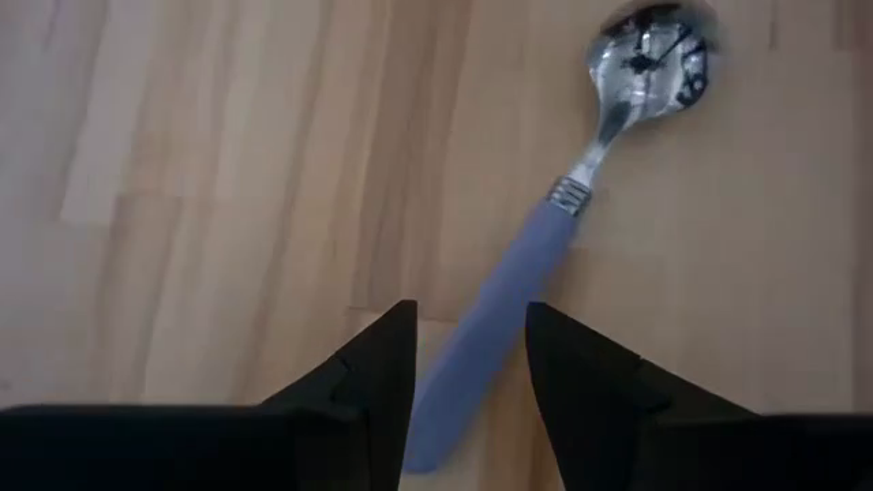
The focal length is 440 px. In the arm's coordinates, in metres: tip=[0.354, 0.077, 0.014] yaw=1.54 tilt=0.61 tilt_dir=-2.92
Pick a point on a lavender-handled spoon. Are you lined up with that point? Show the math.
Lavender-handled spoon: pixel (546, 258)
Going straight down, the gripper lands at: (485, 330)
Gap right in the picture ≈ 0.017 m
Gap up in the picture ≈ 0.020 m
Picture right, in the arm's axes = (cos(yaw), sin(yaw)) = (cos(1.54), sin(1.54)) = (0.031, 1.000)
Picture up, in the arm's axes = (-sin(yaw), cos(yaw)) = (-1.000, 0.031)
Move = gap right · picture right + gap up · picture up = 0.017 · (0.031, 1.000) + 0.020 · (-1.000, 0.031) = (-0.019, 0.018) m
New position = tip + move = (0.354, 0.077) + (-0.019, 0.018) = (0.335, 0.095) m
Distance to move = √((-0.019)² + 0.018²) = 0.026 m
Lined up (within 0.02 m)? 0.026 ≥ 0.02, so no
